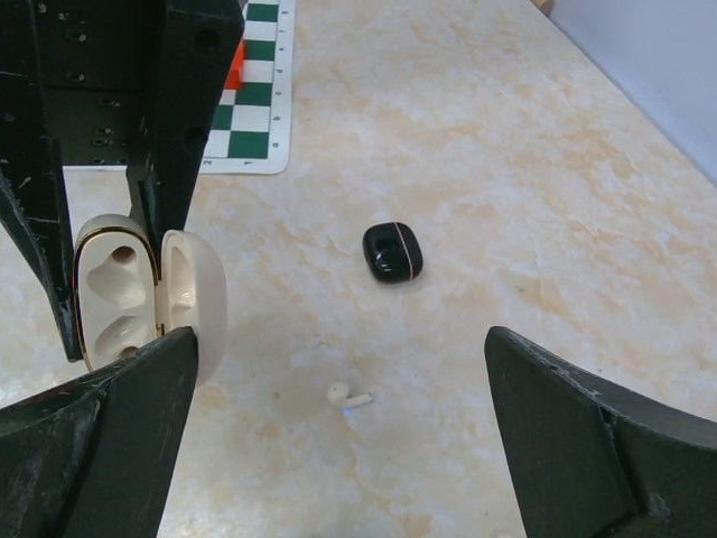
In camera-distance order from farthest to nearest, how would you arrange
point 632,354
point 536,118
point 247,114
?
point 536,118 > point 247,114 > point 632,354

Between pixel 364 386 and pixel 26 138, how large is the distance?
268 mm

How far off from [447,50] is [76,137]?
499mm

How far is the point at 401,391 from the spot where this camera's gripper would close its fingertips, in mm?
216

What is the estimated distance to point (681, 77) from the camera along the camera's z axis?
0.528 m

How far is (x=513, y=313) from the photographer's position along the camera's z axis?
395 millimetres

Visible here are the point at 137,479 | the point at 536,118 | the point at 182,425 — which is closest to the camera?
the point at 137,479

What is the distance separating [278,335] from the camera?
0.365 meters

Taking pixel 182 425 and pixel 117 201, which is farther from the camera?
pixel 117 201

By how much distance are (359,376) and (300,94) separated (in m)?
0.311

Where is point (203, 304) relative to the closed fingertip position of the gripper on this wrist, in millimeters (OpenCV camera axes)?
(-42, -11, -4)

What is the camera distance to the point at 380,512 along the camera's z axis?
1.009 ft

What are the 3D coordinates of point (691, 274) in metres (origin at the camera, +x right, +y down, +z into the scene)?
(0.299, 0.005, 0.433)

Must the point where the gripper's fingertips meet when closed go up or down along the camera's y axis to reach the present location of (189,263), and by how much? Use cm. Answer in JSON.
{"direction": "up", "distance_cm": 2.3}

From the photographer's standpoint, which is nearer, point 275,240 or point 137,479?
point 137,479

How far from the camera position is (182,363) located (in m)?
0.131

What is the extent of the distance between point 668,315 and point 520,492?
1.186 feet

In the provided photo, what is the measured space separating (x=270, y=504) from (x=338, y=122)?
35.5 centimetres

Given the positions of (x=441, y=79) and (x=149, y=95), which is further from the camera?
(x=441, y=79)

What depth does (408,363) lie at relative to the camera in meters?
0.363

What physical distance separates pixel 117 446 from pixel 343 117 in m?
0.447

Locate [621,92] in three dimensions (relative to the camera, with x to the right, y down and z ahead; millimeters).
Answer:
(306, -205, 563)

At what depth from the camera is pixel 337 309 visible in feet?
1.251

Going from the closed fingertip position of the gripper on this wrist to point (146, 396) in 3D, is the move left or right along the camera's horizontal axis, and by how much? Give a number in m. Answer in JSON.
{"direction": "left", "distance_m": 0.043}

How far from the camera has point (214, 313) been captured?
149 millimetres

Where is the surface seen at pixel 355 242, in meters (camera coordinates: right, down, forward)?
(-0.003, -0.022, 0.417)

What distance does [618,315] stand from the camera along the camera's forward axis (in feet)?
1.320
